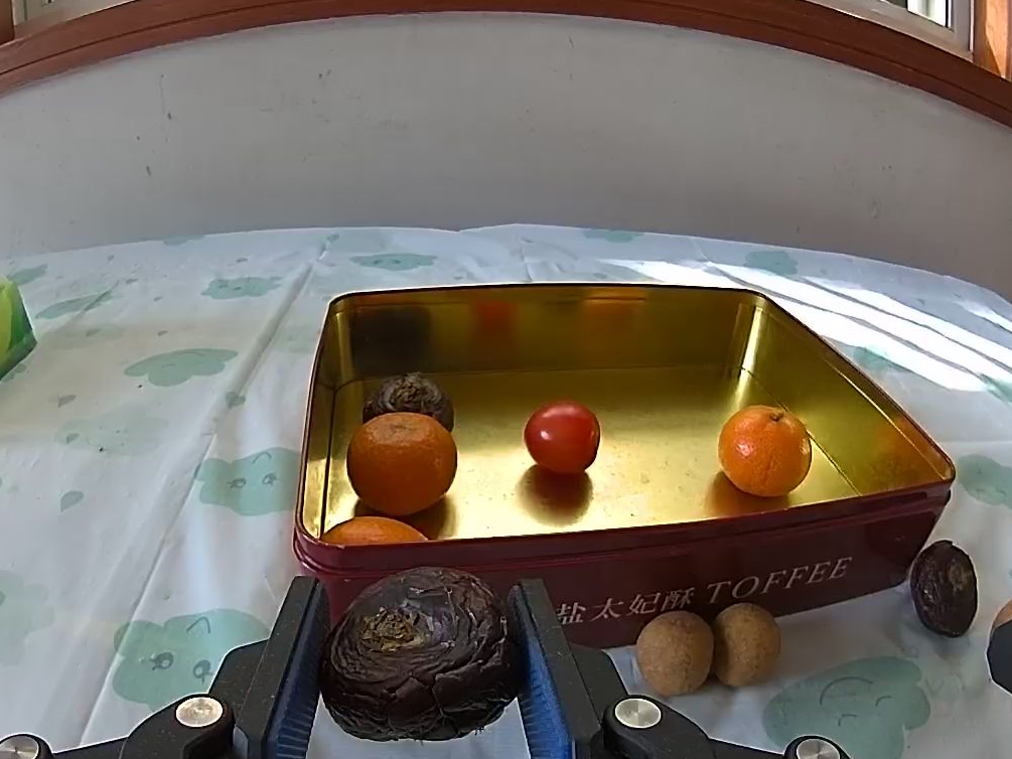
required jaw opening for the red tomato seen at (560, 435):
3.0 cm.
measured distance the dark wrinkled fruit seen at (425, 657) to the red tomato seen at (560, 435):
15.7 cm.
